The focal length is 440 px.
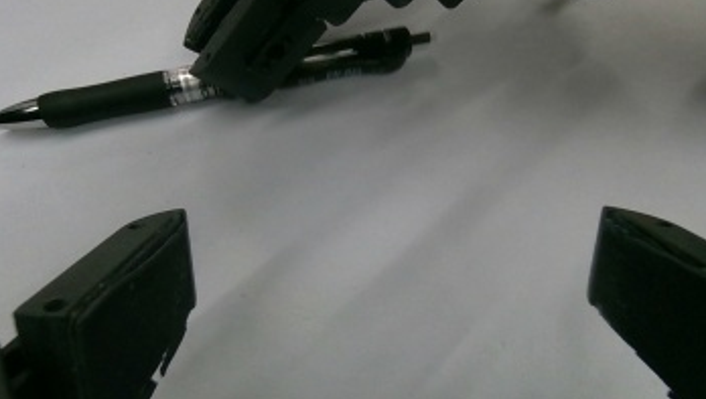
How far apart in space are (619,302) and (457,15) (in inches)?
5.41

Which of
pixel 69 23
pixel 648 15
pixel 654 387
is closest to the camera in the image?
pixel 654 387

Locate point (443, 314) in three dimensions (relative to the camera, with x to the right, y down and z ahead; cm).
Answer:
(2.5, 3.3, 12.5)

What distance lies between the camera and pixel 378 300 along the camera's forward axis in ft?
0.411

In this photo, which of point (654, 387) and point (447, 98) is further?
point (447, 98)

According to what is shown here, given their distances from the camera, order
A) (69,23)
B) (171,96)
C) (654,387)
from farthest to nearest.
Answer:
(69,23) → (171,96) → (654,387)

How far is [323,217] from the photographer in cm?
13.6

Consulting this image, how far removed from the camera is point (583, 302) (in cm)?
12.9

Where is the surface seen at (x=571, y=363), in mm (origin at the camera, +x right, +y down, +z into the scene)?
(60, 45, 121)

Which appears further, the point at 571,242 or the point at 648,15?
the point at 648,15

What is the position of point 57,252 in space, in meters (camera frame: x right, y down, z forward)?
(-0.085, 0.015, 0.125)

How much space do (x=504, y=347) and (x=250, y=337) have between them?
0.228ft

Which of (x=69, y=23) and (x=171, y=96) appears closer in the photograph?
(x=171, y=96)

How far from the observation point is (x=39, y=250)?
0.409 feet

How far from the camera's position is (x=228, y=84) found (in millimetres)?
137

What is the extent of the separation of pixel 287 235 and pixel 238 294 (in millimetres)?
22

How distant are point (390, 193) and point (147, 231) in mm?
83

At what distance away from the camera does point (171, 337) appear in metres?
0.075

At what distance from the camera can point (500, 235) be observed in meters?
0.137

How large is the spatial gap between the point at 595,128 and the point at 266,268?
12.5 centimetres

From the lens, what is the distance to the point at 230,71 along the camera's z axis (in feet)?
0.438

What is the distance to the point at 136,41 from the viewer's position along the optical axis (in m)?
0.164

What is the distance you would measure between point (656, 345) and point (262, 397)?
8.7 centimetres
